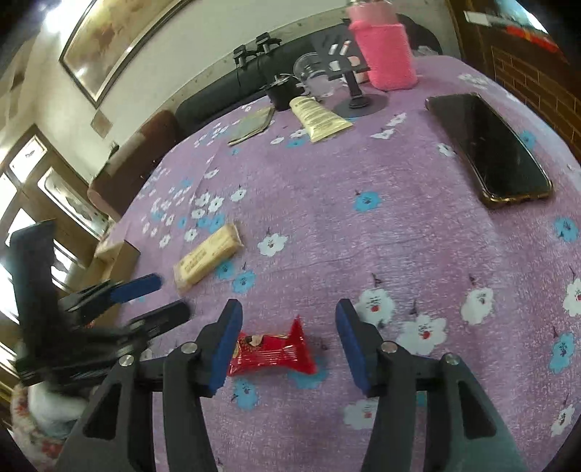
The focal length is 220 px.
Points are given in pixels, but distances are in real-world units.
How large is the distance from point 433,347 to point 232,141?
0.411 m

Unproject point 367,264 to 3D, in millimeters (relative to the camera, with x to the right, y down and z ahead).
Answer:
(48, 12, 133)

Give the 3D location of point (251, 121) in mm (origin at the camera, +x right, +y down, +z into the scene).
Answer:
(-75, -241, 383)

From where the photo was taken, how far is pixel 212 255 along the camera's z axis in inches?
7.80

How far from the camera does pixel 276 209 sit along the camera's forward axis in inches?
8.09

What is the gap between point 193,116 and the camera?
1311mm

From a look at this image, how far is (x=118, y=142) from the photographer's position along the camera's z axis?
175.0 cm

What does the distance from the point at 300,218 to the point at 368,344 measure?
12.5 cm

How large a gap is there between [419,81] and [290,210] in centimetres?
29.6

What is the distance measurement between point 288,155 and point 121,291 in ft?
0.772

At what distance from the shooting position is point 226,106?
1232mm

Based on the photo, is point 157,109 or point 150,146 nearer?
point 150,146

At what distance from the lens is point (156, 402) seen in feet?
0.464

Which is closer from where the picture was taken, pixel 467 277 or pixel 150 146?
pixel 467 277

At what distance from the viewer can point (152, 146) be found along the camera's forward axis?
131.3 centimetres

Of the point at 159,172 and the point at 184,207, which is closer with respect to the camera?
the point at 184,207

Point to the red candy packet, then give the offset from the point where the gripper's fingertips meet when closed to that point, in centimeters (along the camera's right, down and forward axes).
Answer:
(270,350), offset (-1.2, 2.4, -1.2)

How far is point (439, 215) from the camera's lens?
12.2cm
